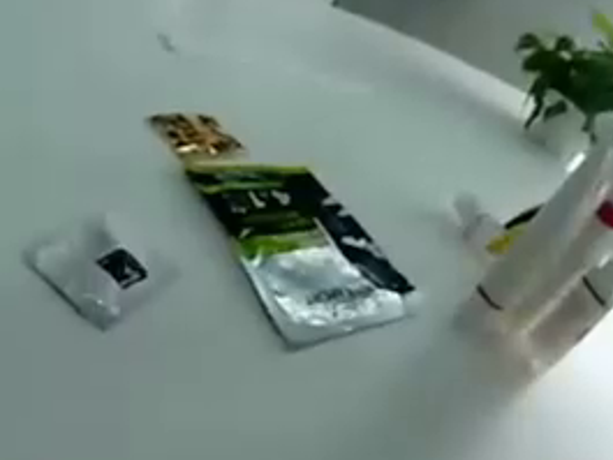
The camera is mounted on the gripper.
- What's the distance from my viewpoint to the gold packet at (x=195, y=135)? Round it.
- The depth is 38 centimeters.
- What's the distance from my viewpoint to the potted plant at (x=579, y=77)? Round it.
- The depth is 91 centimeters.
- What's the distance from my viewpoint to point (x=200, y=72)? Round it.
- The depth is 49 centimeters.
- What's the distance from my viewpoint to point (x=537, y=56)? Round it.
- The depth is 100 centimeters.
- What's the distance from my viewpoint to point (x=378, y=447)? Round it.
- The depth is 23 centimeters.
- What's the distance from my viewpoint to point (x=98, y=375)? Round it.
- The depth is 19 centimeters.
